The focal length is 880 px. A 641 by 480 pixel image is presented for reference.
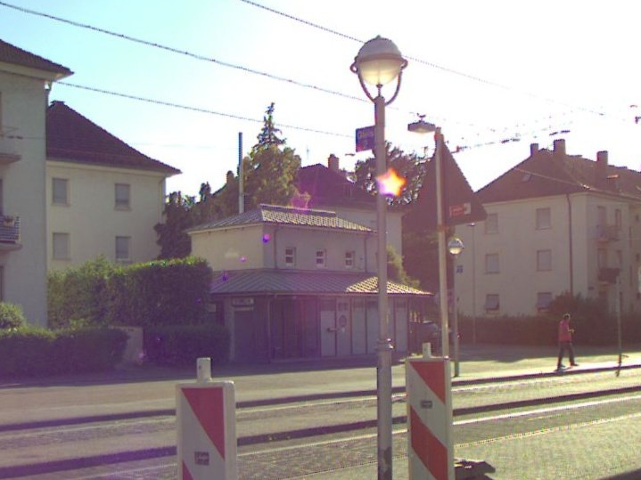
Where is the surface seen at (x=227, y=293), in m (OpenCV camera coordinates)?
(-3.60, 1.97, 33.89)

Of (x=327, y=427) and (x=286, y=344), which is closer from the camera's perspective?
(x=327, y=427)

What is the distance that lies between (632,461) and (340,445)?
3.38m

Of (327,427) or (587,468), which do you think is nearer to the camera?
(587,468)

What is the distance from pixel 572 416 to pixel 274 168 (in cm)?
5080

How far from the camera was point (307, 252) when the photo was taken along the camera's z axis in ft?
123

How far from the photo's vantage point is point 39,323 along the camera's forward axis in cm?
2973

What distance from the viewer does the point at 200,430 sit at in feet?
37.7

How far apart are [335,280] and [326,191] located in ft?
133

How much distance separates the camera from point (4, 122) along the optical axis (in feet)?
95.7

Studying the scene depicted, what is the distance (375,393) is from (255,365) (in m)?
11.3

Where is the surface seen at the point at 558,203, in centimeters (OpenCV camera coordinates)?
(1621, -229, 6573)

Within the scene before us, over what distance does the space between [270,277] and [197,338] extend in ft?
16.8

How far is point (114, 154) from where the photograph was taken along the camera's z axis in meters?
49.5

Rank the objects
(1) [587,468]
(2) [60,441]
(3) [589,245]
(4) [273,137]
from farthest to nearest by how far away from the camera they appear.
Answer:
(4) [273,137], (3) [589,245], (2) [60,441], (1) [587,468]

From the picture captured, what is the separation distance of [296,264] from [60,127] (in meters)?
19.6

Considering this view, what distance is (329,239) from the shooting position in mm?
38818

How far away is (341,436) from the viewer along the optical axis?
11.9 m

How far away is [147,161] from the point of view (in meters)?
50.7

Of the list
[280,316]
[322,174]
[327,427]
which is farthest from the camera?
[322,174]

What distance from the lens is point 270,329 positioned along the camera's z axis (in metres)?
32.7

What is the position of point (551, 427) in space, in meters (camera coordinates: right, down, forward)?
(3.24, 2.59, 13.20)

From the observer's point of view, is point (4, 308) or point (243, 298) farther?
point (243, 298)
